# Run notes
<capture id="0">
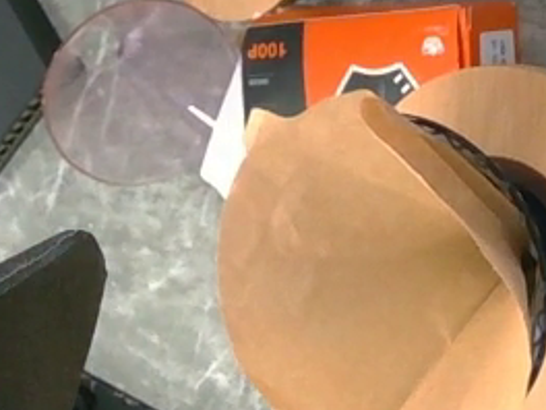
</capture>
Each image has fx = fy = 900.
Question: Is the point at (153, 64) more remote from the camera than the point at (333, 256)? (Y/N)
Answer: Y.

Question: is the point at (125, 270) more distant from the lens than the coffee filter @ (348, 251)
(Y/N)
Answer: Y.

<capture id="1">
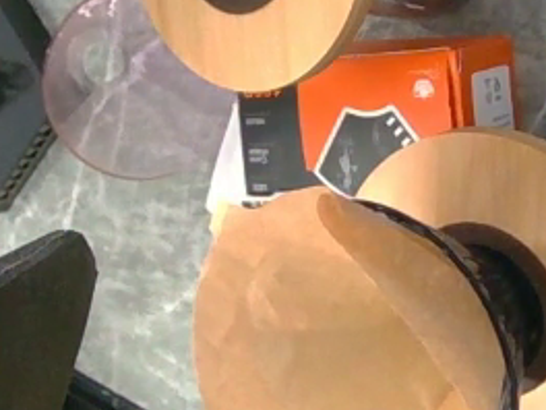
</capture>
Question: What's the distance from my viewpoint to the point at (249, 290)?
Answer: Approx. 11.0 inches.

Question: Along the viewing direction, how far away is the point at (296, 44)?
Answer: Approx. 12.7 inches.

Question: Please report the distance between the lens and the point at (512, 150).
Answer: Approx. 10.8 inches.

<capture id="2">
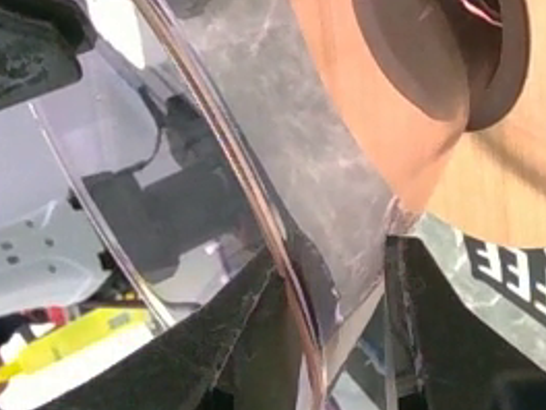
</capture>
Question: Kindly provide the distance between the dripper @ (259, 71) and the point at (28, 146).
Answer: Approx. 34.9 inches.

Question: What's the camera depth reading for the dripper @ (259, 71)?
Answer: Approx. 5.3 inches.

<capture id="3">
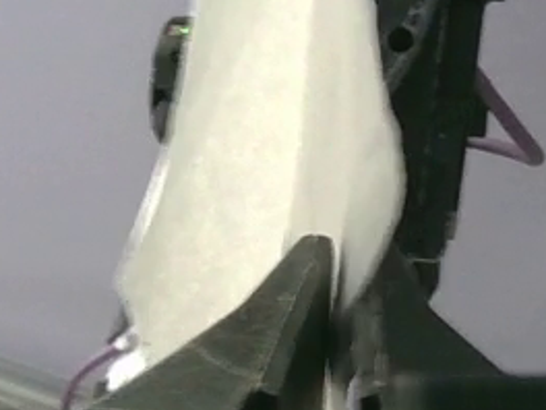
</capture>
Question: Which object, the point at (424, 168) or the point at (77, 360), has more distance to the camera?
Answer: The point at (77, 360).

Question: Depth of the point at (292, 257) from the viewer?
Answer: Approx. 5.1 inches.

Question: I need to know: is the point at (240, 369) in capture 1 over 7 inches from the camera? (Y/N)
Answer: Y.

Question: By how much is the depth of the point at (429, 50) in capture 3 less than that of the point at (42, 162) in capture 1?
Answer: 17.5 inches.

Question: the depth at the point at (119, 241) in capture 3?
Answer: Approx. 36.0 inches.

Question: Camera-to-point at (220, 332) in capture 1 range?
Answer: Approx. 11.2 inches.

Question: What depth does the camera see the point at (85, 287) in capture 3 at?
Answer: Approx. 37.2 inches.

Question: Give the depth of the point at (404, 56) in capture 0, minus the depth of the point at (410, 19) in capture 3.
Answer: 6.2 inches.

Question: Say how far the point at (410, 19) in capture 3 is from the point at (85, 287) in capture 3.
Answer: Approx. 29.3 inches.

